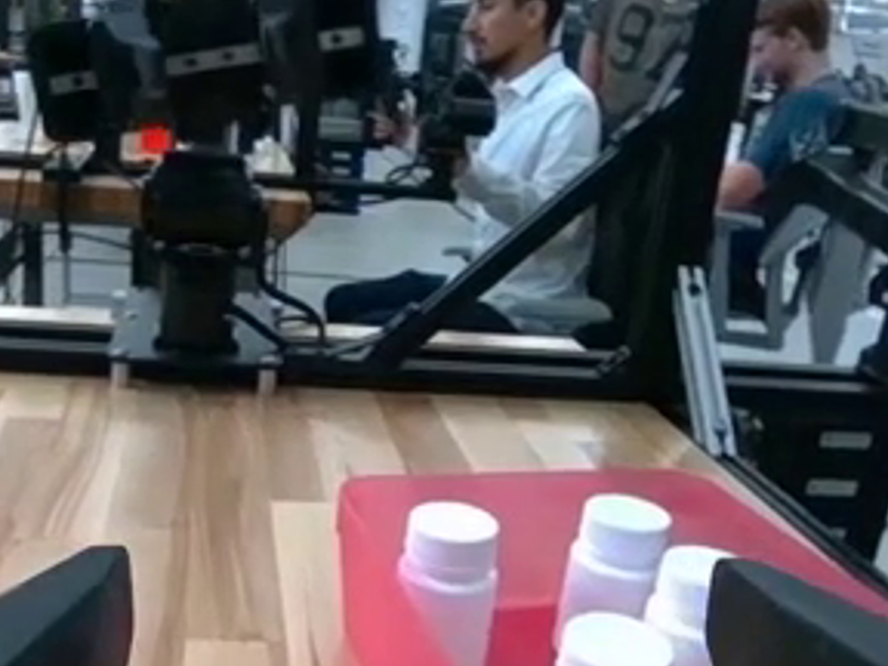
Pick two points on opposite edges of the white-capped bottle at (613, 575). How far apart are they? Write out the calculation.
True span ≈ 3.5 cm
Edges: (567, 561), (653, 587)
Span in the image = √((653 − 567)² + (587 − 561)²) = 90 px
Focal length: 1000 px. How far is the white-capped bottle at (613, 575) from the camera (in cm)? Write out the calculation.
Depth = focal length × true span ÷ span in the image = 1000 × 3.5 ÷ 90 = 38.9 cm
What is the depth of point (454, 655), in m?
0.402
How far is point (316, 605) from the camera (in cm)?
47.2
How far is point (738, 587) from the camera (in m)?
0.102
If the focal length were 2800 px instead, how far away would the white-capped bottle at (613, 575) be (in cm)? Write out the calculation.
Depth = focal length × true span ÷ span in the image = 2800 × 3.5 ÷ 90 = 108.9 cm
